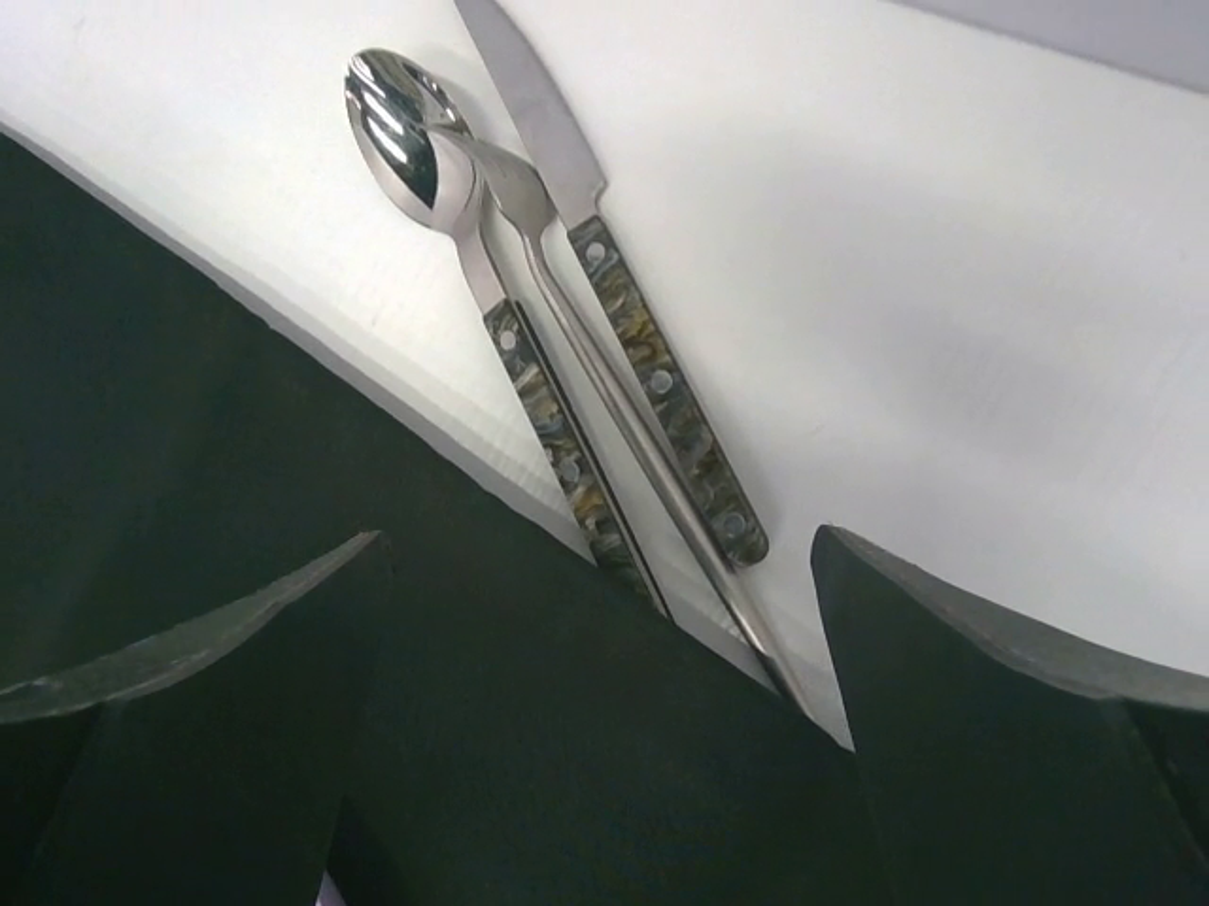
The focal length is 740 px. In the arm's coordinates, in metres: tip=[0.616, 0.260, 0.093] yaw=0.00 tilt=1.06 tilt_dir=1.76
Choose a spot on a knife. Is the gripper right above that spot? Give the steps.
Knife: pixel (552, 136)
Going straight down, the gripper lands at: (676, 556)
Offset right in the image ~ -0.036 m
Offset up in the image ~ 0.134 m
Image right, in the arm's axes = (cos(yaw), sin(yaw)) = (cos(0.00), sin(0.00)) = (1.000, 0.000)
Image up, in the arm's axes = (-sin(yaw), cos(yaw)) = (0.000, 1.000)
Move = offset right * image right + offset up * image up = -0.036 * (1.000, 0.000) + 0.134 * (0.000, 1.000) = (-0.036, 0.134) m
New position = tip + move = (0.616, 0.260) + (-0.036, 0.134) = (0.580, 0.394) m
Length of the move = sqrt((-0.036)**2 + 0.134**2) = 0.139 m
Lined up (within 0.02 m)? 0.139 >= 0.02, so no
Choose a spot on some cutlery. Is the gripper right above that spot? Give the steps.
Cutlery: pixel (422, 170)
Going straight down, the gripper lands at: (676, 556)
Offset right in the image ~ -0.075 m
Offset up in the image ~ 0.122 m
Image right, in the arm's axes = (cos(yaw), sin(yaw)) = (cos(0.00), sin(0.00)) = (1.000, 0.000)
Image up, in the arm's axes = (-sin(yaw), cos(yaw)) = (0.000, 1.000)
Move = offset right * image right + offset up * image up = -0.075 * (1.000, 0.000) + 0.122 * (0.000, 1.000) = (-0.075, 0.122) m
New position = tip + move = (0.616, 0.260) + (-0.075, 0.122) = (0.541, 0.382) m
Length of the move = sqrt((-0.075)**2 + 0.122**2) = 0.143 m
Lined up (within 0.02 m)? 0.143 >= 0.02, so no
